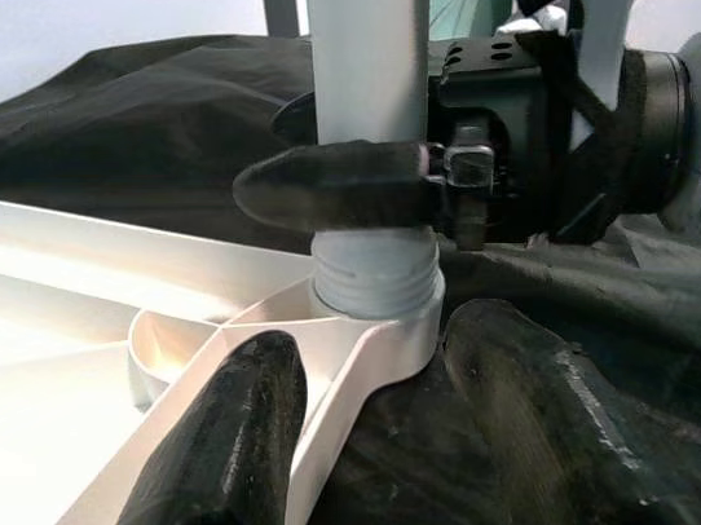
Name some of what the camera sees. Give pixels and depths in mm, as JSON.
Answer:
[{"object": "corner socket", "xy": [373, 312], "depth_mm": 191}]

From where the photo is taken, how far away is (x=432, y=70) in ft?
0.567

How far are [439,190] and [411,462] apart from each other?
93 mm

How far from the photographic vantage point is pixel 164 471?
0.060m

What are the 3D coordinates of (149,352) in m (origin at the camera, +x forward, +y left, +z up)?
(0.200, 0.078, -0.035)

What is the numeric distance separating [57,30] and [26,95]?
0.087 m

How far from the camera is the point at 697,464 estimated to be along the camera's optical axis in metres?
0.178

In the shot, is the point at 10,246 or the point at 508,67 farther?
the point at 10,246

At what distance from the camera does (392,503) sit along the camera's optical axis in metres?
0.168

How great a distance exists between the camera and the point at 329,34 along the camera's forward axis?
0.161m

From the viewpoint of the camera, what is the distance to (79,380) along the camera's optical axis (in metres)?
0.198

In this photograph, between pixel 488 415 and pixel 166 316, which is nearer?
pixel 488 415

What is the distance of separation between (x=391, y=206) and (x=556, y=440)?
0.102 metres

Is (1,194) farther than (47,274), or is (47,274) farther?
(1,194)

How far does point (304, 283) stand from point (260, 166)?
0.058 m

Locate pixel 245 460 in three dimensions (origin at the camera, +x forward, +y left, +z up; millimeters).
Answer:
(61, 13, -24)

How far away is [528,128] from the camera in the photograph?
0.501 ft

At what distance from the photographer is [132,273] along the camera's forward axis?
248mm
